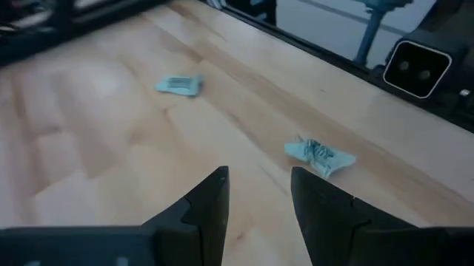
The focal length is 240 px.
<question>What does the arm have to do, in the gripper's frame, to bring its fingertips to the flat packet?</question>
<answer>Move the gripper 0.081 meters to the left, 0.016 meters up and 0.180 meters forward.</answer>
